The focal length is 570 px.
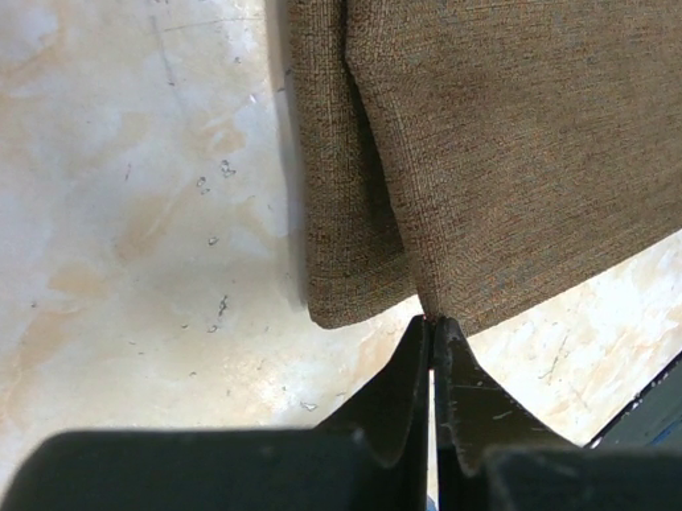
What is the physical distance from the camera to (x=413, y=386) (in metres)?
0.097

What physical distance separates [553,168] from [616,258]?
0.061m

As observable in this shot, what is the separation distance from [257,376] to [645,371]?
25.7 centimetres

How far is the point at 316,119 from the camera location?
0.144 m

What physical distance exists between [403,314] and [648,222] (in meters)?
0.118

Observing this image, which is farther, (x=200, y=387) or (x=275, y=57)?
(x=200, y=387)

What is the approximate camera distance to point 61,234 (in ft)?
0.442

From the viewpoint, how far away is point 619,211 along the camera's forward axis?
0.706 feet

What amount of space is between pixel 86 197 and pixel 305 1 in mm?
65

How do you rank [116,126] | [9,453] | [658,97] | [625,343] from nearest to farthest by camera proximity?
[116,126]
[9,453]
[658,97]
[625,343]

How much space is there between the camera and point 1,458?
0.151 meters

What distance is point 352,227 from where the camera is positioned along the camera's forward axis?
0.160 meters

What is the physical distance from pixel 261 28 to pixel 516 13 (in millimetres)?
74

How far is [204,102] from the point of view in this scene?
0.448 ft

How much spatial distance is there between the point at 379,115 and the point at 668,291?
23.1 centimetres

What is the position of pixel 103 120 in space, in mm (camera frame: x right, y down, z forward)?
(-49, -28, 129)

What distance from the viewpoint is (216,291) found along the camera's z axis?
15.9 centimetres

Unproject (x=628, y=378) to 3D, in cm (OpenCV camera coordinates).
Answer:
(16.9, 7.3, 31.4)

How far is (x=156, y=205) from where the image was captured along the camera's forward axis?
0.141 m

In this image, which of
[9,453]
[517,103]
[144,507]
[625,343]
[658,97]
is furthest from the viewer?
[625,343]

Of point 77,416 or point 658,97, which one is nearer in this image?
point 77,416

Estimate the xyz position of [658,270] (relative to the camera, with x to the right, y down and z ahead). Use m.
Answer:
(0.167, 0.008, 0.278)
